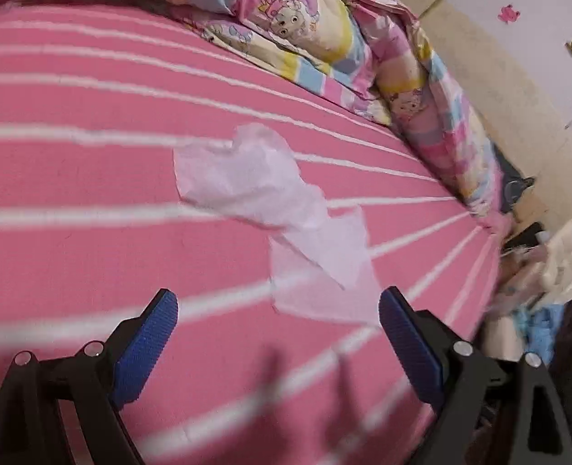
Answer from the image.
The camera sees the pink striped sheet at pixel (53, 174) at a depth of 13 centimeters.
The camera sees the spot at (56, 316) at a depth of 10 centimeters.
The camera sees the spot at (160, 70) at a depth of 24 centimeters.
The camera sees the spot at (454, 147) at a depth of 65 centimeters.
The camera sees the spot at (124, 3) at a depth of 27 centimeters.
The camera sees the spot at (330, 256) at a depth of 24 centimeters.
